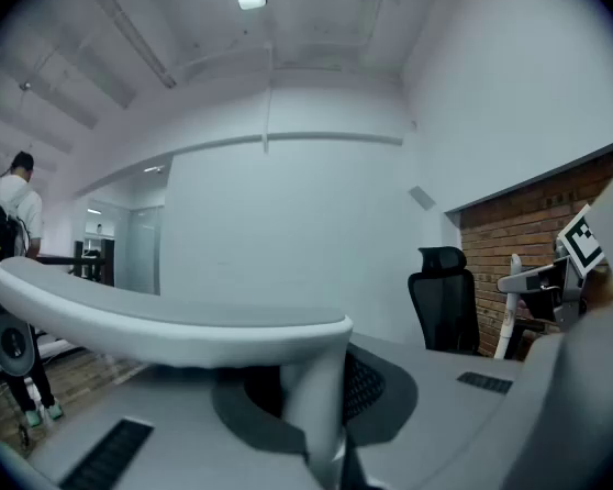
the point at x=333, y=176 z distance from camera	1.29 meters
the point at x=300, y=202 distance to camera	1.27 meters
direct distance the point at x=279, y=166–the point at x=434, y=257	1.30 meters
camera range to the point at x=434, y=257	0.81 meters
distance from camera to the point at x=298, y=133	1.28 meters
